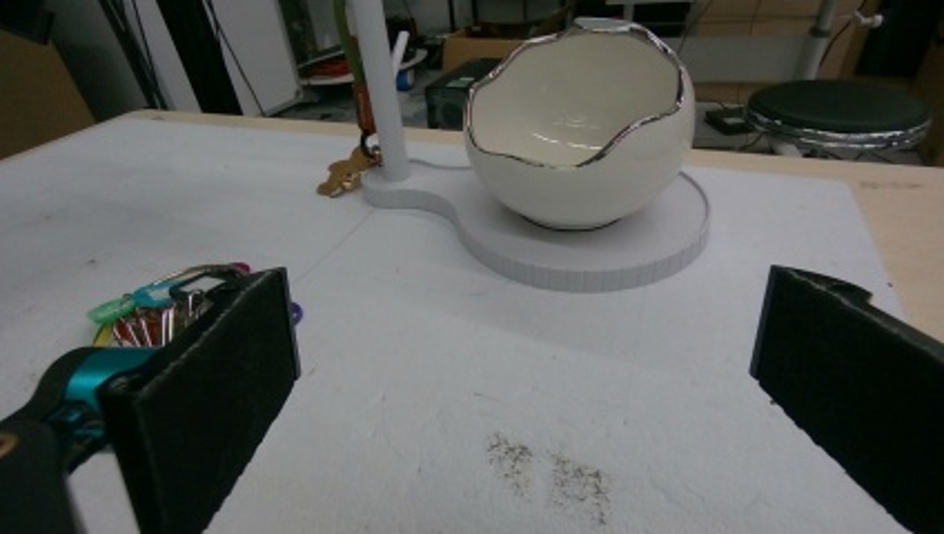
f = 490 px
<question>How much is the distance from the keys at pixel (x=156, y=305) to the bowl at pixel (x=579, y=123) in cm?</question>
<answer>about 28.1 cm</answer>
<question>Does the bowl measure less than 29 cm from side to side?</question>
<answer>yes</answer>
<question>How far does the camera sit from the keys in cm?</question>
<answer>about 25.8 cm</answer>
